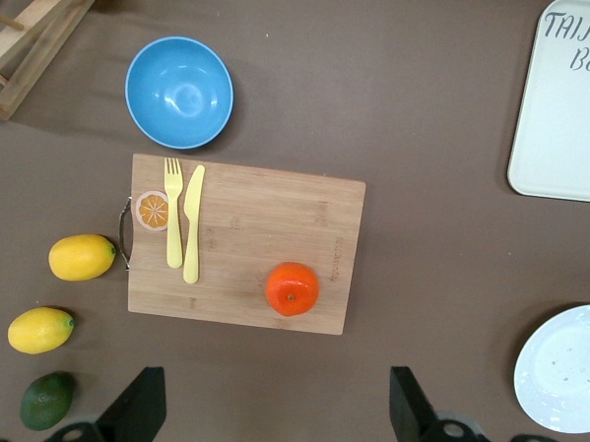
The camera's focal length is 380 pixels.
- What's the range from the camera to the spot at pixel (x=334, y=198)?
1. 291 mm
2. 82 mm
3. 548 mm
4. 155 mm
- 3.
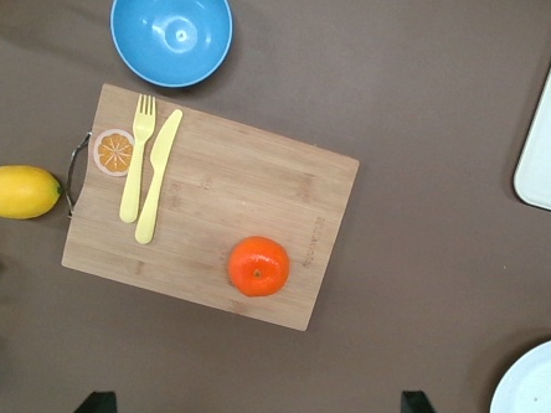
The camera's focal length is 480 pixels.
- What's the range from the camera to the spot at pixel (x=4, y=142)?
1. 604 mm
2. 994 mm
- 1.
